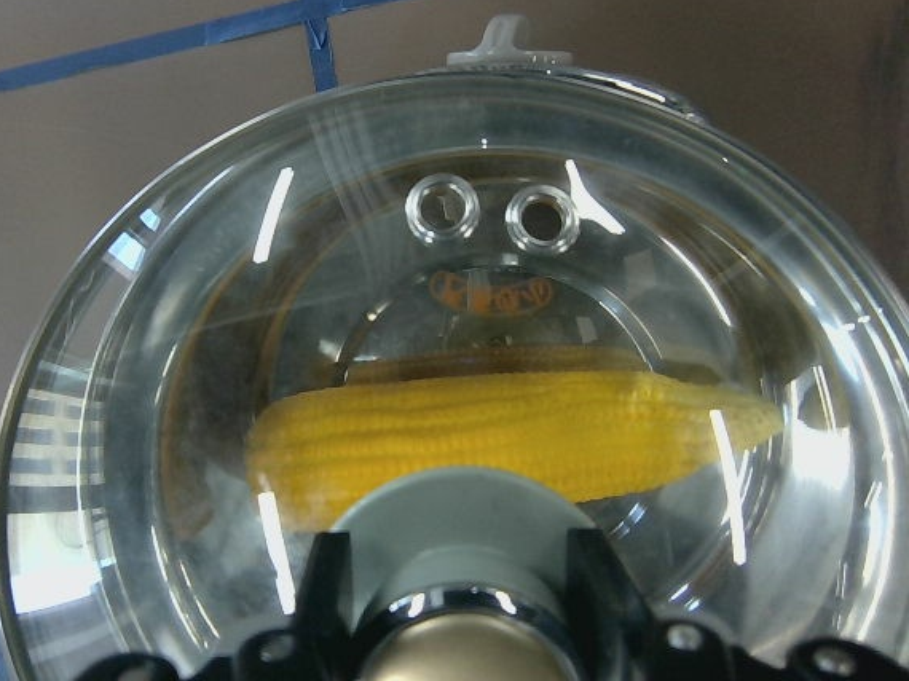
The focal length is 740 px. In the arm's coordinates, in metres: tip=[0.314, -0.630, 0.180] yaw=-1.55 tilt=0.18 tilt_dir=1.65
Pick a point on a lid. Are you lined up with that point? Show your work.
Lid: at (528, 273)
Spot straight below the gripper: (458, 570)
Offset right in the picture ≈ 0.014 m
Offset up in the picture ≈ 0.057 m
Picture right, in the arm's axes = (cos(yaw), sin(yaw)) = (cos(-1.55), sin(-1.55)) = (0.021, -1.000)
Picture up, in the arm's axes = (-sin(yaw), cos(yaw)) = (1.000, 0.021)
Move = offset right · picture right + offset up · picture up = 0.014 · (0.021, -1.000) + 0.057 · (1.000, 0.021) = (0.057, -0.013) m
Target = tip + move = (0.314, -0.630) + (0.057, -0.013) = (0.371, -0.643) m
Length of the move = √(0.057² + (-0.013)²) = 0.058 m
Lined up (within 0.02 m)? 0.058 ≥ 0.02, so no
